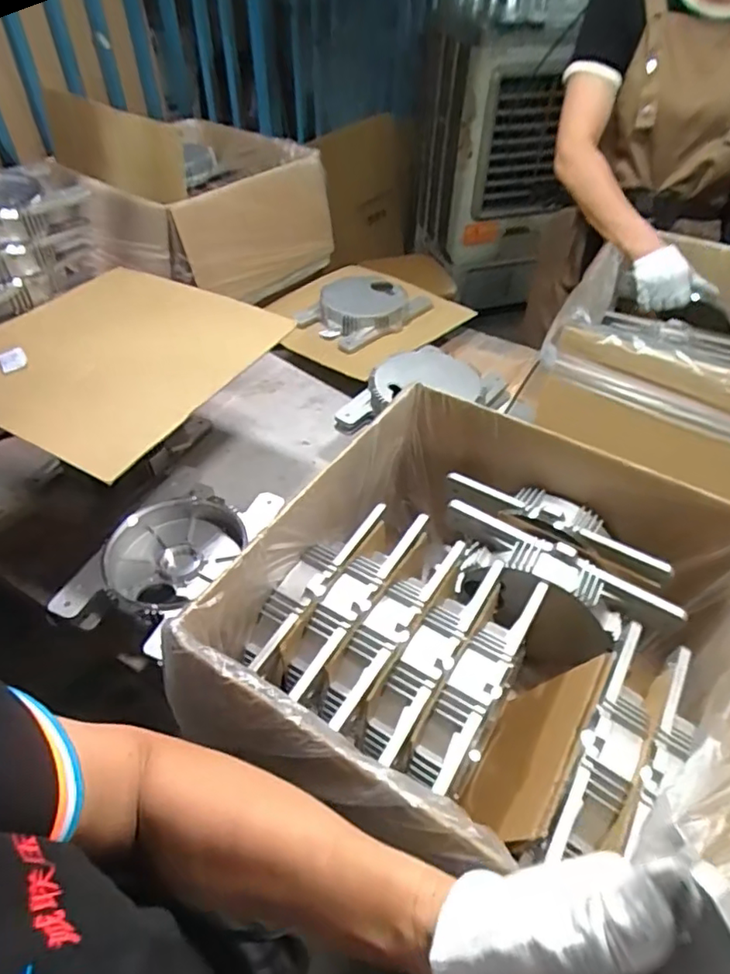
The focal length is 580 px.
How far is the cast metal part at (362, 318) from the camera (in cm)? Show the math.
Opposite edges: (294, 318), (431, 302)
True size ≈ 29.6 cm
Apparent size = √((431 - 294)² + (318 - 302)²) = 138 px
Distance = focal length · true size / apparent size = 580 · 29.6 / 138 = 124.4 cm
